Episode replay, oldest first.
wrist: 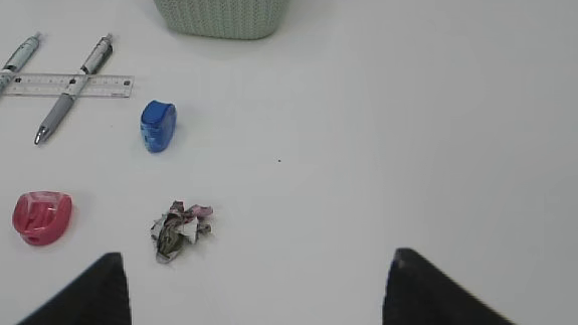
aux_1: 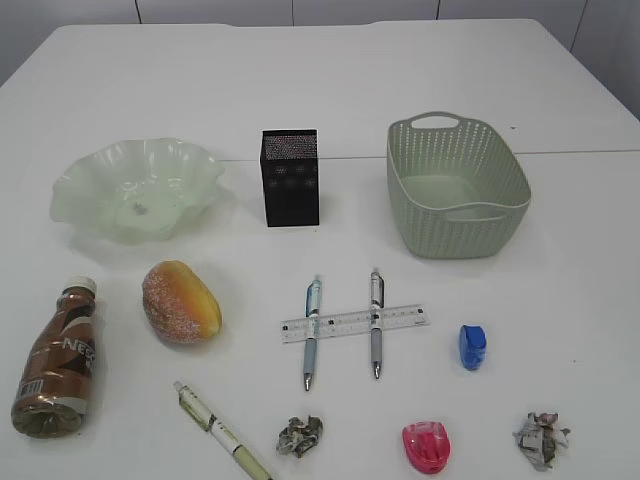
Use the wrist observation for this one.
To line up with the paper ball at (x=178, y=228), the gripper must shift left.
